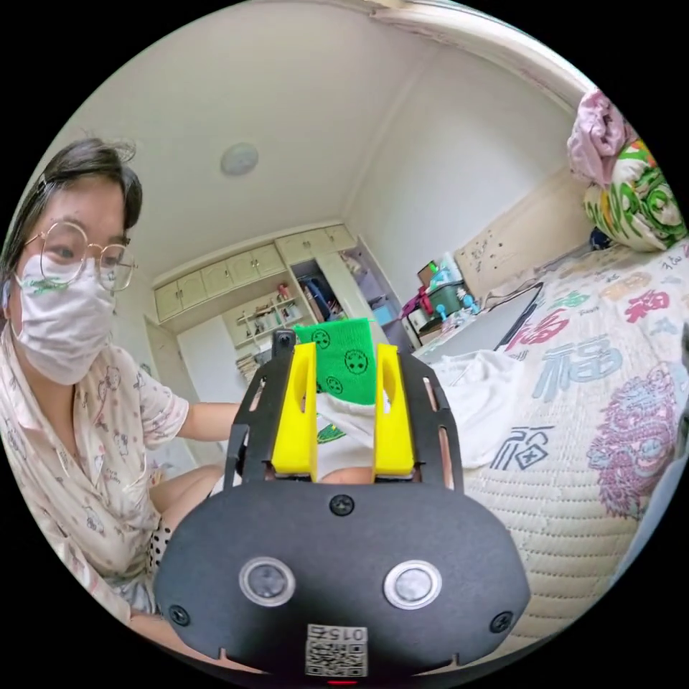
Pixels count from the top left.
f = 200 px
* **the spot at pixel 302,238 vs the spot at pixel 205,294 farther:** The spot at pixel 302,238.
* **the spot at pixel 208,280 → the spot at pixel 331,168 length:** 8.3 feet.
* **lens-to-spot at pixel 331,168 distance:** 7.1 feet.
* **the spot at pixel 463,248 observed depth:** 5.8 feet.
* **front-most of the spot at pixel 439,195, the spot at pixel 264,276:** The spot at pixel 439,195.
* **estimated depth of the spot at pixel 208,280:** 8.8 feet.
